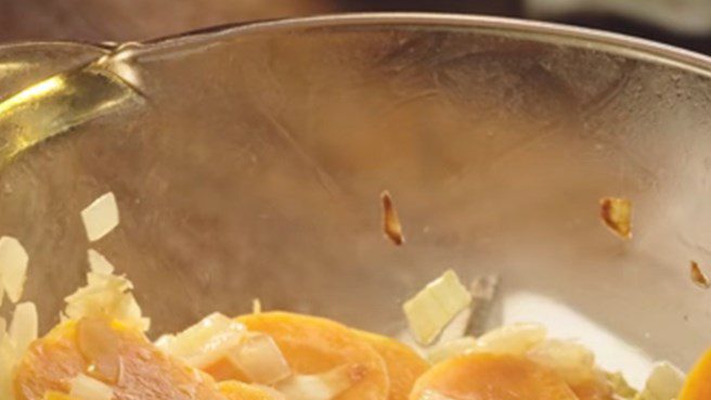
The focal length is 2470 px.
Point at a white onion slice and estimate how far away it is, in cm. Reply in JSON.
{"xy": [204, 340], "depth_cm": 49.5}
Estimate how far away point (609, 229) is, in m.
0.518
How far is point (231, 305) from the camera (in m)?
0.520
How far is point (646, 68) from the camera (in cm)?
49.8
